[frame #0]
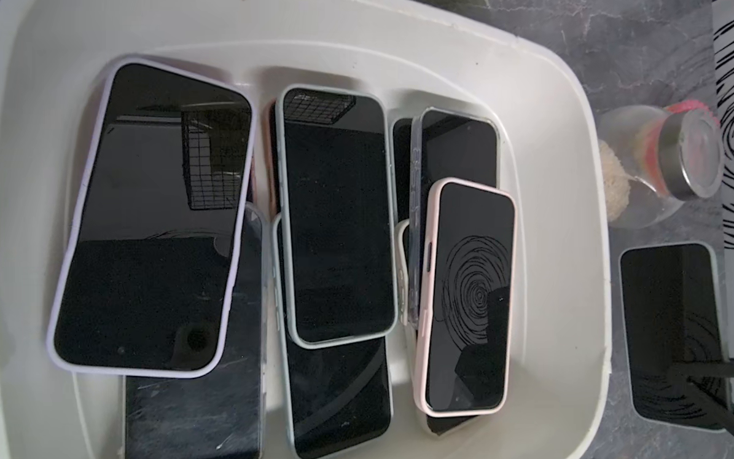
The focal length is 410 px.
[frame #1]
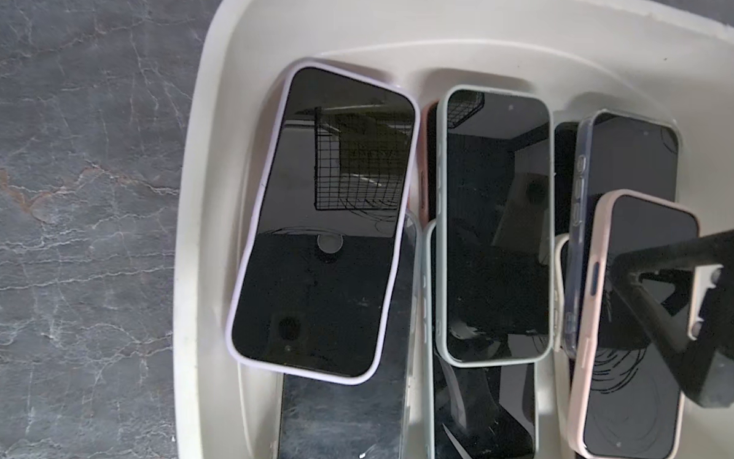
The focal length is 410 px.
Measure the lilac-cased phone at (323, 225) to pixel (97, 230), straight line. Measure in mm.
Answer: Around 118mm.
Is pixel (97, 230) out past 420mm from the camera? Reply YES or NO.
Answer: NO.
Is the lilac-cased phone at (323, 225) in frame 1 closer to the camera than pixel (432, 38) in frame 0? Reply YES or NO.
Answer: YES.
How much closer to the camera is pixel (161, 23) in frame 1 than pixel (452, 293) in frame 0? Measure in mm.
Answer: 50mm.
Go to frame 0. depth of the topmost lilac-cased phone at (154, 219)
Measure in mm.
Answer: Around 212mm.
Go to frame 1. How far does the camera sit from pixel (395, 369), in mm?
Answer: Around 228mm.
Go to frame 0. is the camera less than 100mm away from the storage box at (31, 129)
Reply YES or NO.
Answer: NO.
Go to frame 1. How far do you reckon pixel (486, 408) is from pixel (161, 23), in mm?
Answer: Around 276mm.
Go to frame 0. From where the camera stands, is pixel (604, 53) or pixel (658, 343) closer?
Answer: Pixel (658, 343).
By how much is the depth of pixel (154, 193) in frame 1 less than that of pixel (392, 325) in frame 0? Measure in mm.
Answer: 44mm.
